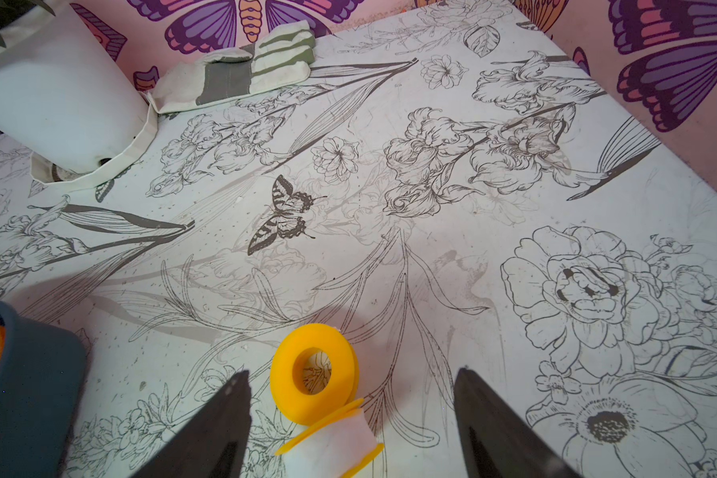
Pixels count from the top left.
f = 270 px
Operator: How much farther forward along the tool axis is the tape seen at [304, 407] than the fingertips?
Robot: 4.5 cm
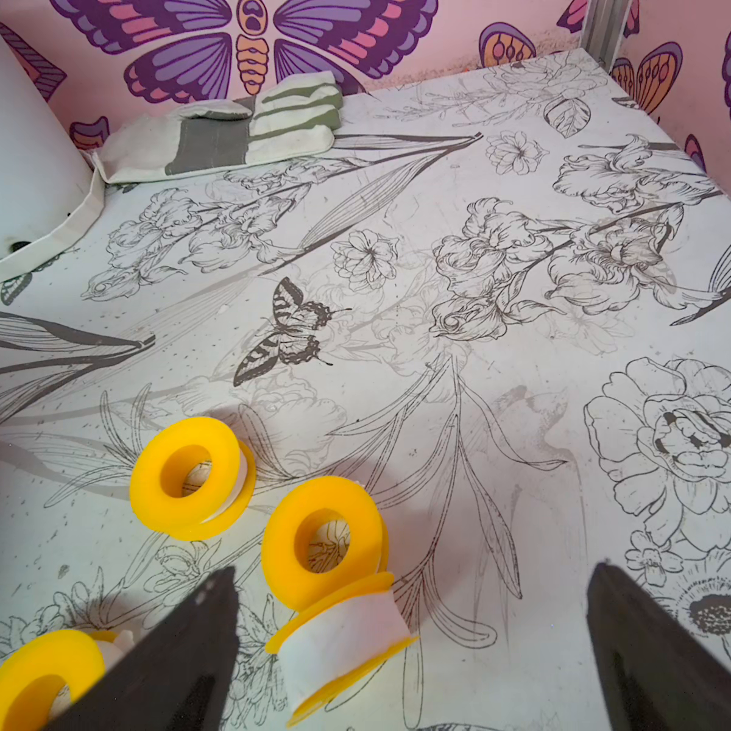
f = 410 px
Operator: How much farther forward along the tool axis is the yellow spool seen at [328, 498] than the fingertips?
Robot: 9.3 cm
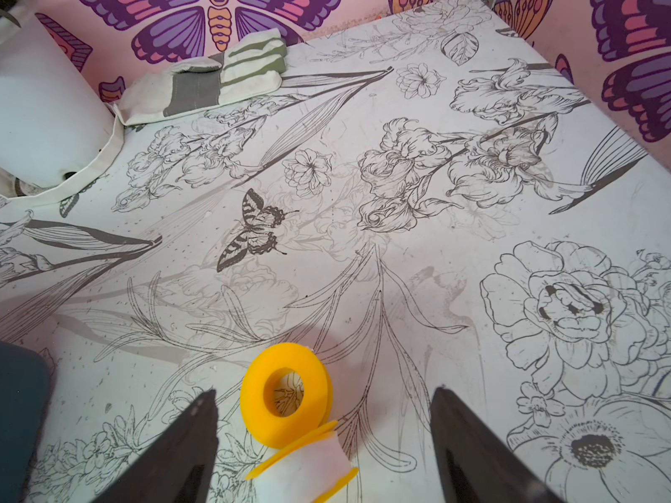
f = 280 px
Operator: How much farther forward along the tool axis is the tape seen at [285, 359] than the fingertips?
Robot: 7.8 cm
